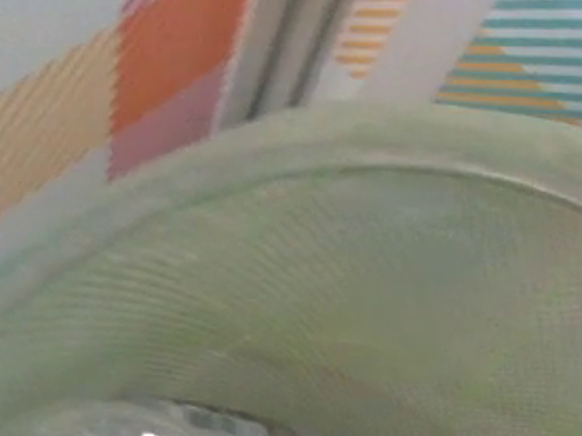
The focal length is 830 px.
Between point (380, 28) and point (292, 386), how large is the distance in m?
0.215

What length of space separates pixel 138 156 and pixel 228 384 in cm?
21.4

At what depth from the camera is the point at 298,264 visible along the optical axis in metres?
0.229

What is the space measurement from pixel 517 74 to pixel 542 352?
0.601ft

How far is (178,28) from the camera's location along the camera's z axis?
0.395m

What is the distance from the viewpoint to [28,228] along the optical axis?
0.425 meters

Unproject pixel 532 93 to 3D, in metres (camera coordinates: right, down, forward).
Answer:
(0.115, -0.058, 0.394)

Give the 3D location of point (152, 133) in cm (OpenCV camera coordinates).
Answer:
(-7.4, -4.5, 46.6)

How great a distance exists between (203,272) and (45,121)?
0.589 feet

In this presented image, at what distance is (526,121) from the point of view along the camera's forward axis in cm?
19.7

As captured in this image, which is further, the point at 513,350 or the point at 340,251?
the point at 513,350

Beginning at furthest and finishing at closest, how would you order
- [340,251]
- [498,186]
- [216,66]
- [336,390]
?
[216,66] → [336,390] → [340,251] → [498,186]

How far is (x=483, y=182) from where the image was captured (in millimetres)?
204

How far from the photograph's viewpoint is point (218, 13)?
0.416 meters

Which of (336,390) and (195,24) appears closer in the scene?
(336,390)

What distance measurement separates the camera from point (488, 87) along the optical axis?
41.1 centimetres

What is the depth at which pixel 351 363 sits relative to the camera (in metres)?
0.292

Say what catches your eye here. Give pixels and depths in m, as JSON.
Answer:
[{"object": "bin", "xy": [386, 295], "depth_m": 0.252}]
